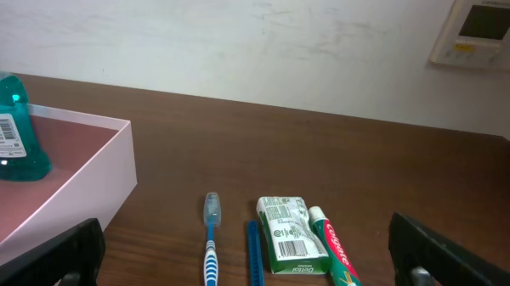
Would a leftward sideways sweep of the gripper, in the camera's view, be the direction that could clip the teal bottle at 12,159? Answer: Yes.
After turning the picture upside down, would the toothpaste tube at 341,269 end up nearer the bottom edge than the toothbrush at 212,210? Answer: No.
To slide the teal bottle at 12,159 toward the centre of the photo, which side of it should I push, left or right? Answer: Left.
If someone looks at a mirrored copy of this photo, which side, right or left, should they search for the toothpaste tube at 341,269? Answer: Left.
